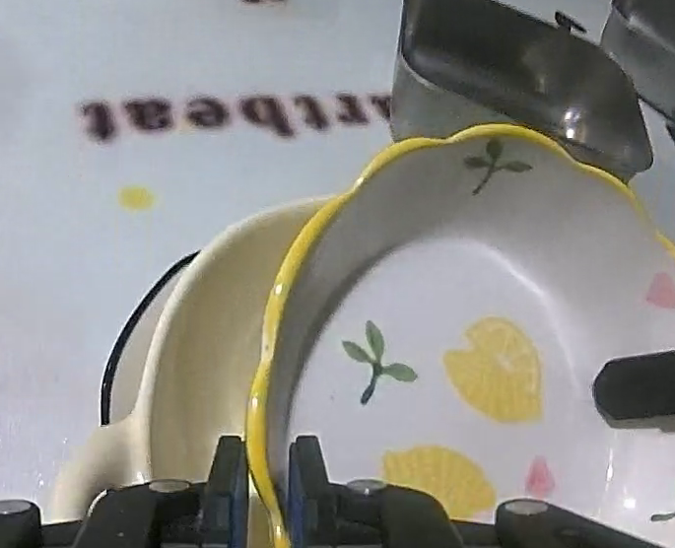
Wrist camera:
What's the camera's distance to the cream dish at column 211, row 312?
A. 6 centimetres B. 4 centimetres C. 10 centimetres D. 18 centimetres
D. 18 centimetres
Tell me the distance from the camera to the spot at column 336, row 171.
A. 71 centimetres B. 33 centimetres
B. 33 centimetres
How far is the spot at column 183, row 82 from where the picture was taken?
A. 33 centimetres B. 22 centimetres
A. 33 centimetres
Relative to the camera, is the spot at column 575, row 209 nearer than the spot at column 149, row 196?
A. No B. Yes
B. Yes
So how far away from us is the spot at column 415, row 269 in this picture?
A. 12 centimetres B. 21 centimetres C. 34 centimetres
B. 21 centimetres
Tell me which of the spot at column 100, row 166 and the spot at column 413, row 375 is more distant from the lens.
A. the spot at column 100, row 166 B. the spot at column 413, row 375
A. the spot at column 100, row 166
